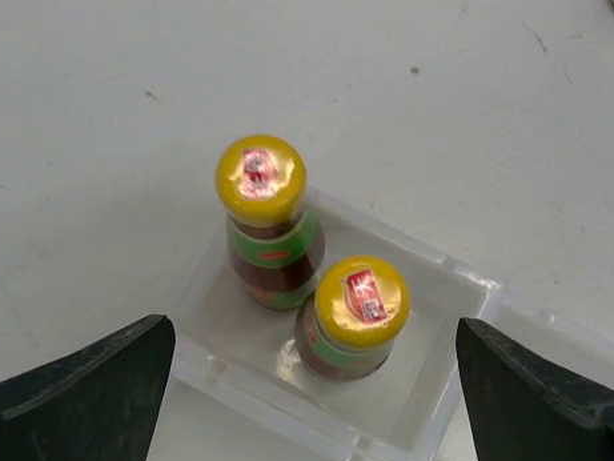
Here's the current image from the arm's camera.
Question: Tell me which of point (412, 333) and point (276, 407) is more distant from the lens.
Answer: point (412, 333)

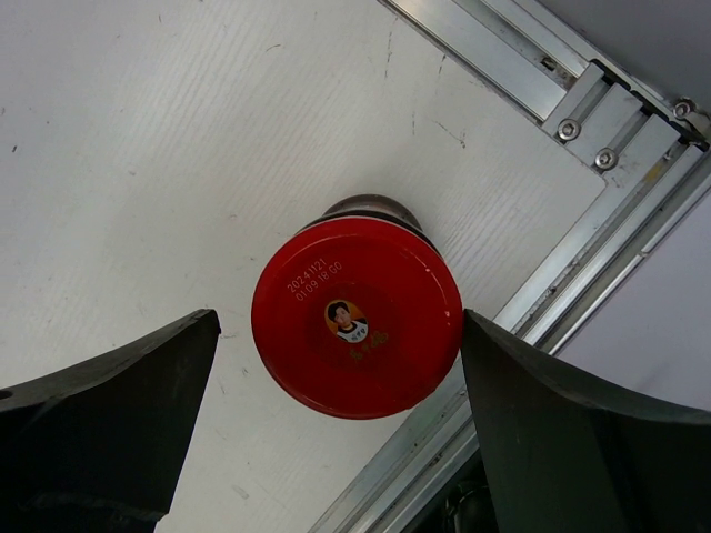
Question: Tell me which of point (62, 453) and the metal rail located at (622, 189) is more distant from the lens.
Answer: the metal rail located at (622, 189)

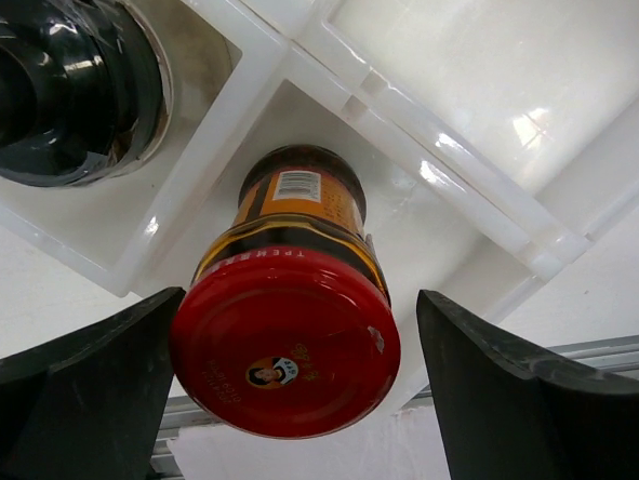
Question: Tell me which of the tray located at (301, 63) and the red-lidded jar located at (287, 360) is more distant from the lens.
Answer: the tray

